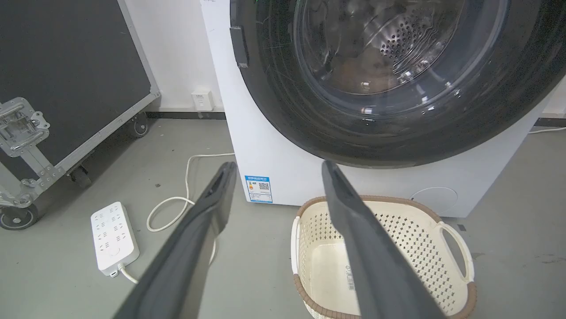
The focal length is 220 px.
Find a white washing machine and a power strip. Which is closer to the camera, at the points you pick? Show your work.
White washing machine: pixel (395, 87), depth ≈ 41.5 cm
Power strip: pixel (116, 249), depth ≈ 56.8 cm
Depths: 41.5 < 56.8
Closer: white washing machine
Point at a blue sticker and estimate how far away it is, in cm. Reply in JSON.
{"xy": [258, 185], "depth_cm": 60.2}
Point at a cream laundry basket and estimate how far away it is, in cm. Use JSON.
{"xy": [411, 223], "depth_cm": 48.4}
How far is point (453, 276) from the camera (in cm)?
37.1
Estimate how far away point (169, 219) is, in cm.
67.1
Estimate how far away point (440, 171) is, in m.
0.477
